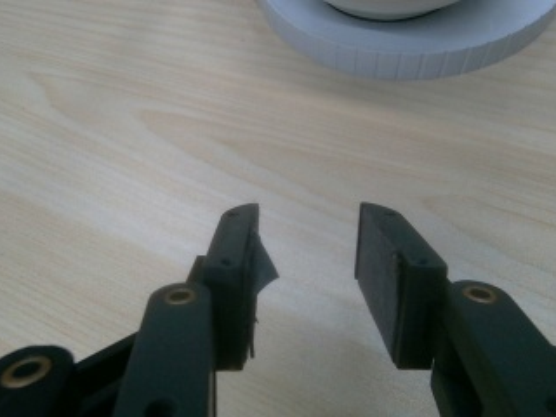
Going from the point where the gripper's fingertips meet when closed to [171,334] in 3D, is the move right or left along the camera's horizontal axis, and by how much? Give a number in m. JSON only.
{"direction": "left", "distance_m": 0.024}

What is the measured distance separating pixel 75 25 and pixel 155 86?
0.295 ft

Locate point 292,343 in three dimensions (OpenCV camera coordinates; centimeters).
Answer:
(0.5, 4.8, 13.3)

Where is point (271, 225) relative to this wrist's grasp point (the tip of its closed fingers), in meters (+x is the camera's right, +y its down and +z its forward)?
(-0.010, 0.000, 0.044)

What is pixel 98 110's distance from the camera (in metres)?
0.201

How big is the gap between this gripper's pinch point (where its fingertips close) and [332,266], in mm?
38

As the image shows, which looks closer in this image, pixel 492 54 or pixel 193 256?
pixel 193 256

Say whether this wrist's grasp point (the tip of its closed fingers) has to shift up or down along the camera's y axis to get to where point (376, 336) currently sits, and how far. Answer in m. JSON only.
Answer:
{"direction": "down", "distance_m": 0.038}

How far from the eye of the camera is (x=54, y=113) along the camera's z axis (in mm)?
205

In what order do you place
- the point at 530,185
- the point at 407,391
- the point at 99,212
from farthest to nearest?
the point at 99,212, the point at 530,185, the point at 407,391

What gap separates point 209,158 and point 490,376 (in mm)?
146

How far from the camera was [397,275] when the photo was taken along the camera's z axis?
0.076m

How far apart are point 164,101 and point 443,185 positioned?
0.143 m

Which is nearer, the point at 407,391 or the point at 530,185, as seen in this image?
the point at 407,391

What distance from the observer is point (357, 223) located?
5.99 inches

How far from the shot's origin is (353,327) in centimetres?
13.3

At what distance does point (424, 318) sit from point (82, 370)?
0.062 meters

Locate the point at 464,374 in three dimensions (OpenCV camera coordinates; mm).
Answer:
(32, 29, 65)

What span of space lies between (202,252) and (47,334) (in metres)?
0.068

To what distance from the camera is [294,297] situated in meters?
0.141

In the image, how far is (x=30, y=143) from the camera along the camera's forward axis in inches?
7.73

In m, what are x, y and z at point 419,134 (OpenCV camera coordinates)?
(0.063, -0.033, 0.168)

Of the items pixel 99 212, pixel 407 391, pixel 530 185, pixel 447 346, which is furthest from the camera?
pixel 99 212

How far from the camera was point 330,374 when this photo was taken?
127 millimetres

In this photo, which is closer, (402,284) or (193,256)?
(402,284)

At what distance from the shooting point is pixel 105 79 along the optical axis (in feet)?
0.697
